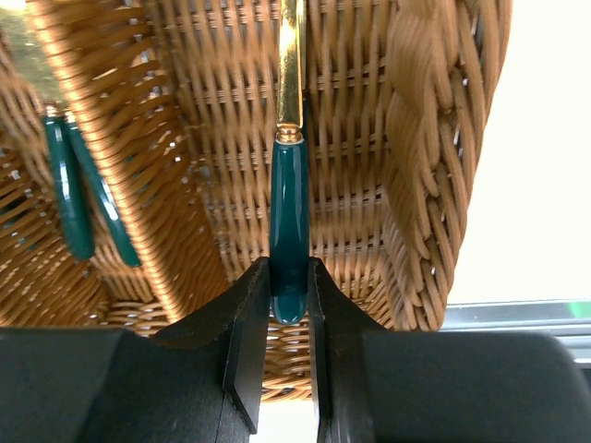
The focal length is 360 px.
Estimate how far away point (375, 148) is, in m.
0.151
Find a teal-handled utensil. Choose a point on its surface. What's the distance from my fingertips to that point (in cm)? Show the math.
Where the fingertips would meet: at (289, 265), depth ≈ 14.9 cm
Teal-handled utensil: at (290, 211), depth ≈ 12.9 cm
Forward = object depth - fingertip depth = 12.9 - 14.9 = -2.0 cm
Right of the fingertips ≈ 0.1 cm
Down from the fingertips ≈ -2.2 cm
Straight-line distance = √(forward² + right² + down²) = √((-2.0)² + 0.1² + (-2.2)²) = 3.0 cm
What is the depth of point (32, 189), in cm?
17.3
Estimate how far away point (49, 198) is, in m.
0.180
